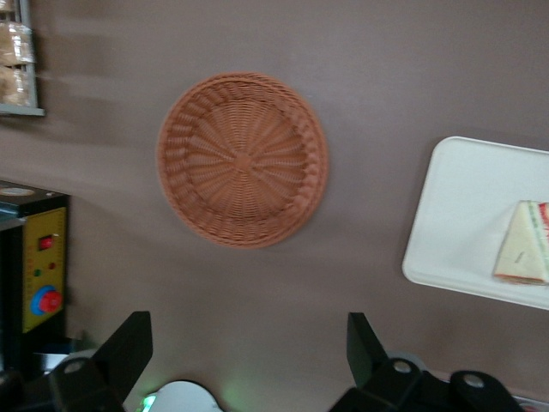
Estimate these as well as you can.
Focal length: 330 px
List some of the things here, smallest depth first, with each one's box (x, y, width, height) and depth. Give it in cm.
- white rectangular tray: [402, 136, 147, 174], 56.8 cm
- packaged bread: [494, 201, 55, 84], 57.7 cm
- black and yellow machine: [0, 180, 69, 199], 58.8 cm
- round wicker basket: [157, 72, 171, 176], 59.8 cm

